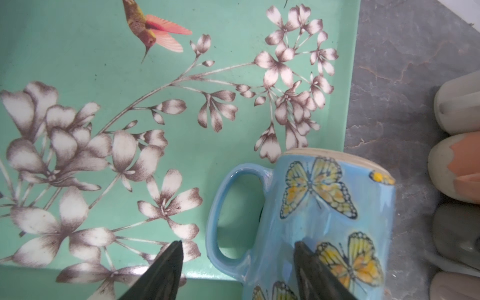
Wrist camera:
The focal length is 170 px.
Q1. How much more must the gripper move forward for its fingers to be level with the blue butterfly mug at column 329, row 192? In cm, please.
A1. 1.7 centimeters or so.

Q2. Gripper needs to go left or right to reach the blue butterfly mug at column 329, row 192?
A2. Hmm, right.

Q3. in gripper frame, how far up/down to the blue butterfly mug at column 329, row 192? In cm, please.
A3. Move 2.4 centimeters up.

